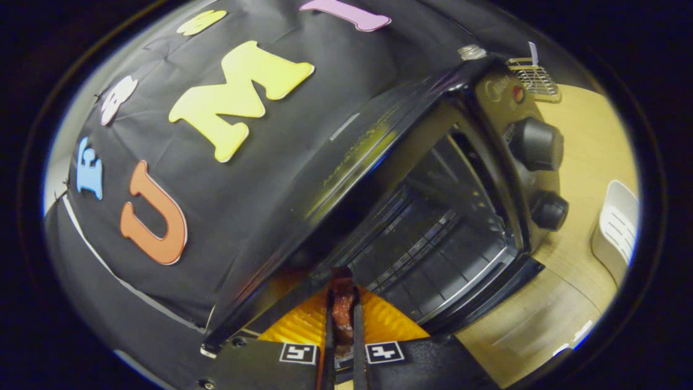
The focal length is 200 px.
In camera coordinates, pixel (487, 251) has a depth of sixteen centimetres.
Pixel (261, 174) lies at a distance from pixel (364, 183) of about forty-two centimetres.
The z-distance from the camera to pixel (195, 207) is forty-one centimetres.
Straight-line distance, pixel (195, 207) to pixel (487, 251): sixty centimetres.
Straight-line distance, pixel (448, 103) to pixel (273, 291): twelve centimetres.
